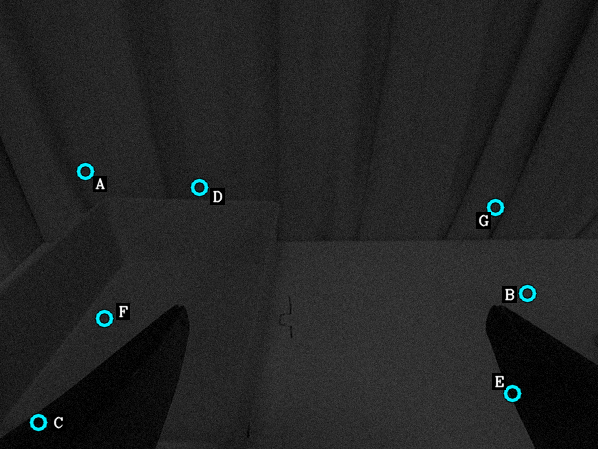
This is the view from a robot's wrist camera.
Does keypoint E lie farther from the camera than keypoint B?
no
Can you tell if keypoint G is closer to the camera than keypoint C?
no
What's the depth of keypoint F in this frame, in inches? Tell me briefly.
Somewhere near 17.8 inches.
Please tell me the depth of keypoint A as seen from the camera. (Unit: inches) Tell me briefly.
Somewhere near 21.0 inches.
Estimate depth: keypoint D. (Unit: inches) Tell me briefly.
I'd estimate 21.3 inches.
